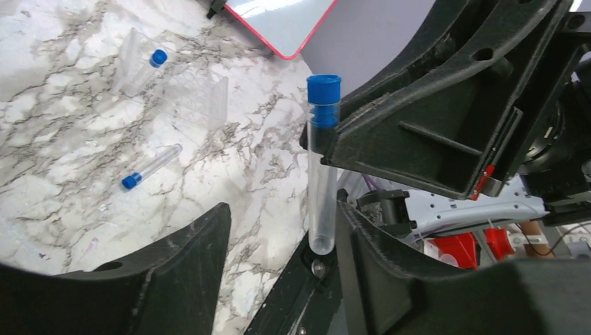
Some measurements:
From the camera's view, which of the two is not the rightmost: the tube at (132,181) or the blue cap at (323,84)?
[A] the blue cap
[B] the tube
[B] the tube
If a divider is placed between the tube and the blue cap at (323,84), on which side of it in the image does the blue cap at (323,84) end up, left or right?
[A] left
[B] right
[B] right
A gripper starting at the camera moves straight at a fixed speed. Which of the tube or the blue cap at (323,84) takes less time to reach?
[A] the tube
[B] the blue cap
[B] the blue cap
